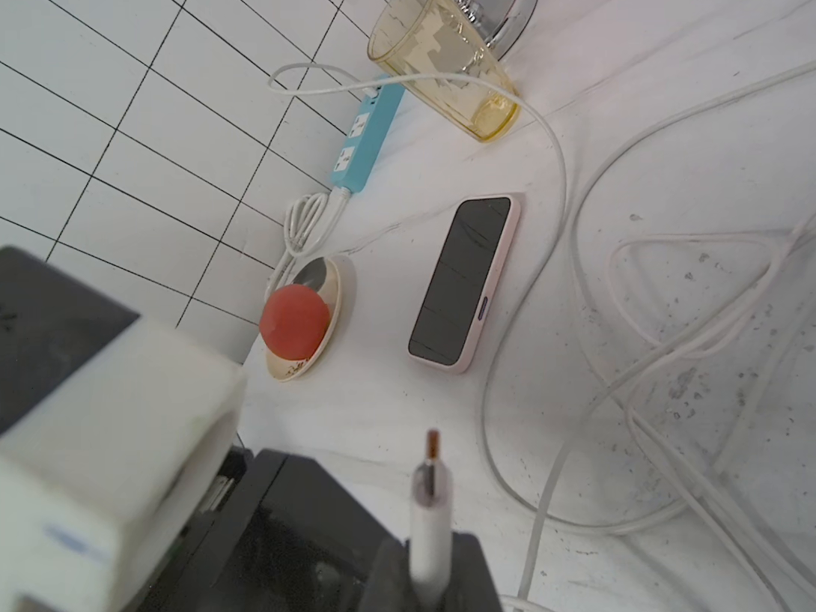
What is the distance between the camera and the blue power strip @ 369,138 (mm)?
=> 680 millimeters.
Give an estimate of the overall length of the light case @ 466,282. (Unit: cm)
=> 15.1 centimeters.
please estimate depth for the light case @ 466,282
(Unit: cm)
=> 43.8 centimeters.
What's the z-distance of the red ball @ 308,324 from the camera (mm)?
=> 563 millimeters.
